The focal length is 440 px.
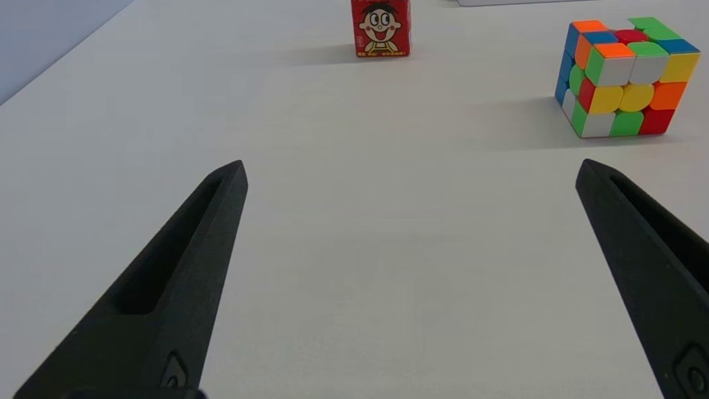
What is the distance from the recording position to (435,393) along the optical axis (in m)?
0.167

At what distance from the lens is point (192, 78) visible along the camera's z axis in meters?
0.392

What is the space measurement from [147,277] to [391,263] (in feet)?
0.477

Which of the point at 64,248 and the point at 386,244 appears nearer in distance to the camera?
the point at 386,244

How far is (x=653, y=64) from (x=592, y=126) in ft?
0.159

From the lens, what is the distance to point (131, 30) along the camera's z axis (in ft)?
1.629

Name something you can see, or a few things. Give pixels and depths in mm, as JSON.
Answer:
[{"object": "red carton", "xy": [379, 1], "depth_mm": 357}, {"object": "white table", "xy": [364, 269], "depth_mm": 216}]

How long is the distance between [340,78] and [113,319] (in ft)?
1.045

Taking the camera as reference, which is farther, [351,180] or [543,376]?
[351,180]

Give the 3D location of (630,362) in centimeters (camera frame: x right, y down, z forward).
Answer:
(10.9, 6.5, 16.6)

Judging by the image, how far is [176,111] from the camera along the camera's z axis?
353 millimetres

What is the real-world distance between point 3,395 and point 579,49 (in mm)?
343

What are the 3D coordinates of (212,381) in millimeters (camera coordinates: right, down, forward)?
(-57, 74, 183)

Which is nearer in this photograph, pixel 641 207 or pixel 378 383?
pixel 641 207

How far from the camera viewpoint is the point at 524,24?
1.370 ft

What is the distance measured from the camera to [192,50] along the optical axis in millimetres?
442

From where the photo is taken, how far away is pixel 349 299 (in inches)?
8.04

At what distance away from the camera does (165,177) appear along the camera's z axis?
0.289 meters
